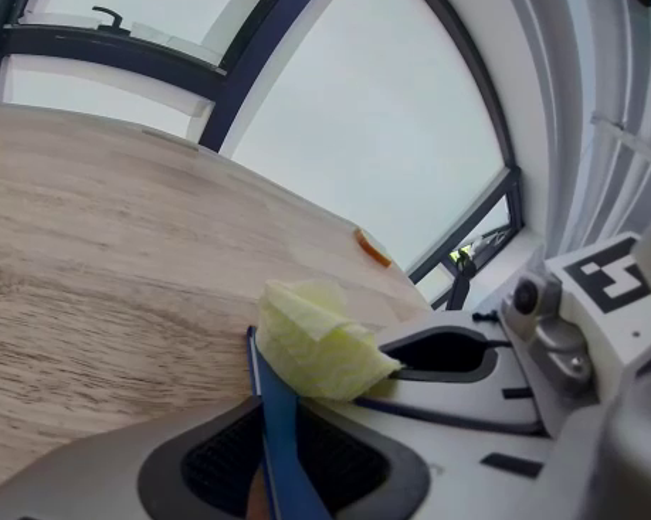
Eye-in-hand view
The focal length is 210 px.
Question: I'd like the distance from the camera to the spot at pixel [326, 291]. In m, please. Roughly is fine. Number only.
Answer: 0.13

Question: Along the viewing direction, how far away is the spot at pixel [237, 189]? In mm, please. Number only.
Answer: 323

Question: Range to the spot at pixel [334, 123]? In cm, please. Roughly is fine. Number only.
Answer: 85

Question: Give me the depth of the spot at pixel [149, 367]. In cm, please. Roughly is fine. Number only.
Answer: 7

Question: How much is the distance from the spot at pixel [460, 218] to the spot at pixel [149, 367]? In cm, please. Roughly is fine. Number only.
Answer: 193

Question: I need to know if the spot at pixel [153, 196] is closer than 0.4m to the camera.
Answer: Yes.

